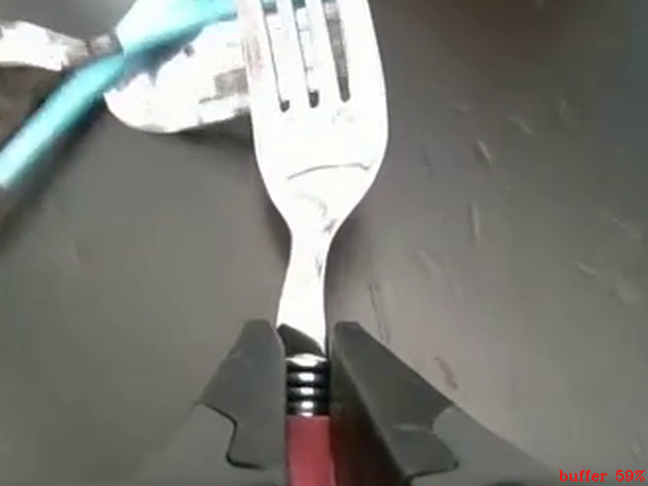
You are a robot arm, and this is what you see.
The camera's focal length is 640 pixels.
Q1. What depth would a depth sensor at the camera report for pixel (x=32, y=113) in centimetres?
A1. Roughly 15.7 centimetres.

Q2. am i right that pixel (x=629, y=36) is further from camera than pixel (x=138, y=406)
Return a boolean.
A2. True

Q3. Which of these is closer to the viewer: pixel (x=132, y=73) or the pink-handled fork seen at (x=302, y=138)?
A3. The pink-handled fork seen at (x=302, y=138).

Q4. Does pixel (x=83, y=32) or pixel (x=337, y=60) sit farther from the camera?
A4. Pixel (x=83, y=32).

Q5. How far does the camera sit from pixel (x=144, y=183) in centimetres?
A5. Roughly 15.0 centimetres.

